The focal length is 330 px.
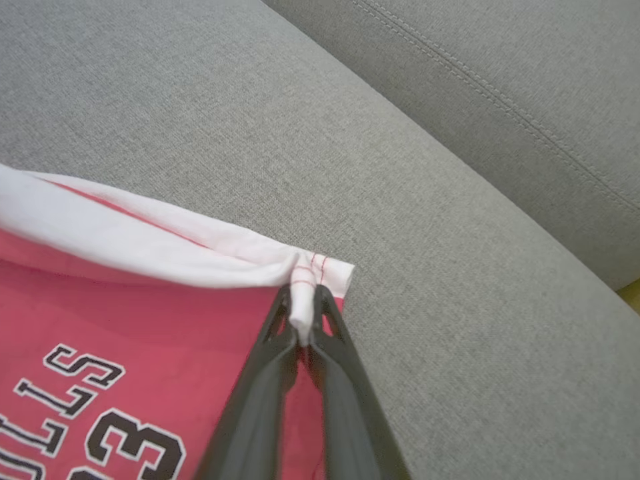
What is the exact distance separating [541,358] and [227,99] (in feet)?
0.694

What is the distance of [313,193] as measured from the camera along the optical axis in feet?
0.556

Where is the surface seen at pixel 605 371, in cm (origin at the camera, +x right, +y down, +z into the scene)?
(15.4, 7.1, 17.6)

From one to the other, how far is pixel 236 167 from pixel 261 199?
0.021 meters

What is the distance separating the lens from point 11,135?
13.9 cm

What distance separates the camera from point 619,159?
27.8cm

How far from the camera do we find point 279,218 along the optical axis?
0.157 metres

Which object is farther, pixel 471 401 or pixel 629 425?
pixel 629 425

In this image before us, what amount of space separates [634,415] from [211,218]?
0.240 meters

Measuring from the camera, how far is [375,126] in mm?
196

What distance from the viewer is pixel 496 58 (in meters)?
0.304

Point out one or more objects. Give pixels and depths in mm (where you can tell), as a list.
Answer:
- garment (73,321)
- sofa backrest (539,86): 306 mm

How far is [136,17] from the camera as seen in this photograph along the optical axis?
7.56 inches

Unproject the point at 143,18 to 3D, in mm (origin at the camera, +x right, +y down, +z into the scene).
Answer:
(-103, -130, 192)

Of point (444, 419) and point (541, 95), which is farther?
point (541, 95)

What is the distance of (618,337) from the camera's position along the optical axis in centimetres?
19.1

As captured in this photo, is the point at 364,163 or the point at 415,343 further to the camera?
the point at 364,163

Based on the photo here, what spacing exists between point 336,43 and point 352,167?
0.186m
